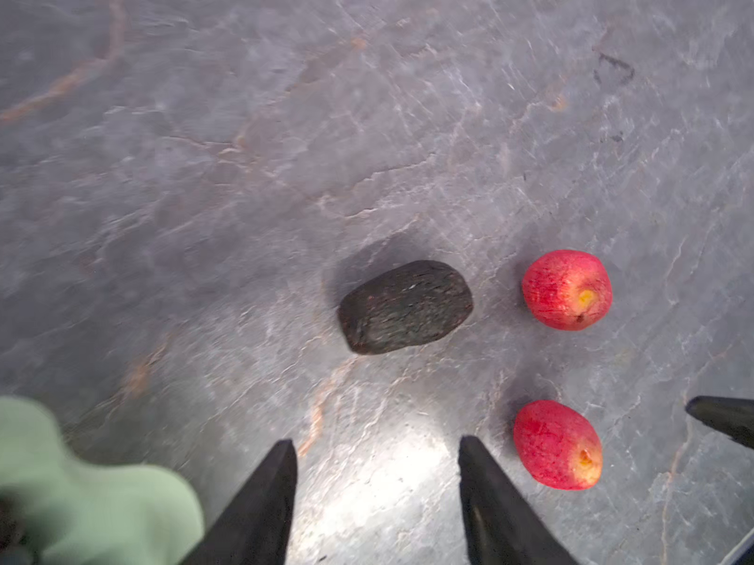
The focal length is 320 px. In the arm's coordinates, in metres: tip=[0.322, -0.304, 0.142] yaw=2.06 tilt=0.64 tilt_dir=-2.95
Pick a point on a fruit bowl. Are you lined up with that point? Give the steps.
Fruit bowl: at (97, 514)
Going straight down, the gripper lands at: (325, 385)
Gap right in the picture ~ -0.129 m
Gap up in the picture ~ -0.062 m
Picture right, in the arm's axes = (cos(yaw), sin(yaw)) = (cos(2.06), sin(2.06)) = (-0.470, 0.883)
Picture up, in the arm's axes = (-sin(yaw), cos(yaw)) = (-0.883, -0.470)
Move = gap right * picture right + gap up * picture up = -0.129 * (-0.470, 0.883) + (-0.062) * (-0.883, -0.470) = (0.115, -0.085) m
Goal = tip + move = (0.322, -0.304) + (0.115, -0.085) = (0.437, -0.389) m
Distance to move = sqrt(0.115**2 + (-0.085)**2) = 0.143 m
Lined up (within 0.02 m)? 0.143 >= 0.02, so no
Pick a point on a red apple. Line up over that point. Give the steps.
Red apple: at (555, 438)
Going straight down, the gripper lands at: (325, 385)
Gap right in the picture ~ 0.145 m
Gap up in the picture ~ -0.031 m
Picture right, in the arm's axes = (cos(yaw), sin(yaw)) = (cos(2.06), sin(2.06)) = (-0.470, 0.883)
Picture up, in the arm's axes = (-sin(yaw), cos(yaw)) = (-0.883, -0.470)
Move = gap right * picture right + gap up * picture up = 0.145 * (-0.470, 0.883) + (-0.031) * (-0.883, -0.470) = (-0.041, 0.143) m
Goal = tip + move = (0.322, -0.304) + (-0.041, 0.143) = (0.281, -0.161) m
Distance to move = sqrt((-0.041)**2 + 0.143**2) = 0.149 m
Already lined up (within 0.02 m)? 0.149 >= 0.02, so no
